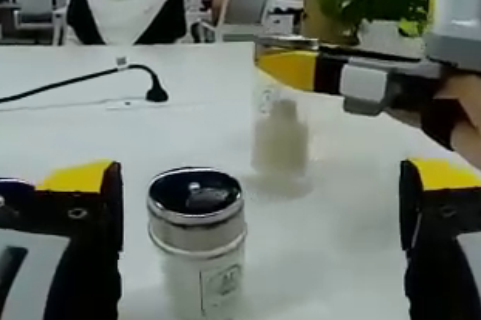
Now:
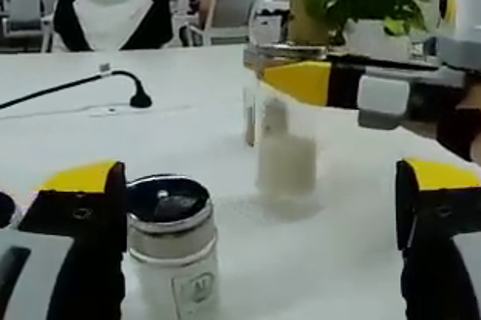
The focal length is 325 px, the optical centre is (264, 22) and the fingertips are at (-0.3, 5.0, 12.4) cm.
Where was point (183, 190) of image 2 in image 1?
[215, 183]
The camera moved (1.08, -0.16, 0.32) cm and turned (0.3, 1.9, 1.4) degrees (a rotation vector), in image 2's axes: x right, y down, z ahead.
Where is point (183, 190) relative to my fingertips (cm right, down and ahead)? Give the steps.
In image 1: (215, 183)
Lens distortion: too large to triangulate
Depth by eye ≈ 12.9 cm
Right of the camera ≈ -3.6 cm
Down from the camera ≈ 7.6 cm
Offset = (right, down, depth) - fingertips = (-3.6, 7.6, 12.9) - (-0.3, 5.0, 12.4) = (-3.3, 2.6, 0.5) cm
Would closing now pinch that exact spot? no
